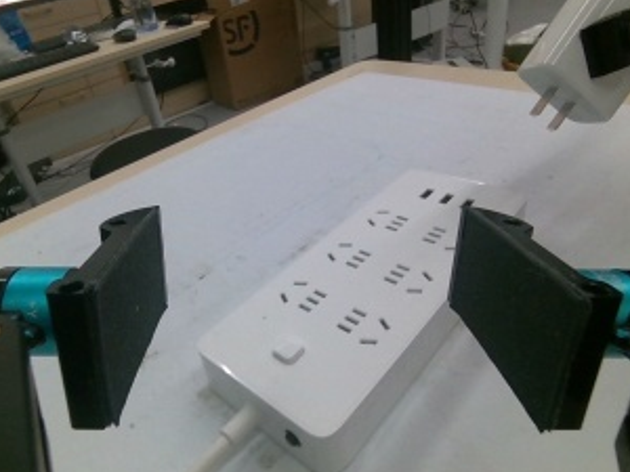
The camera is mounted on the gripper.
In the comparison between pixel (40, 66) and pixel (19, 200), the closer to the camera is pixel (40, 66).
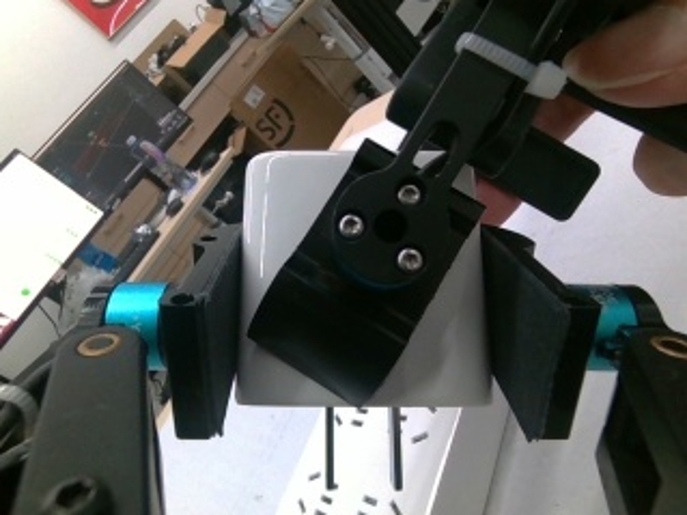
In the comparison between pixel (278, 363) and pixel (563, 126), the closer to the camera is pixel (278, 363).
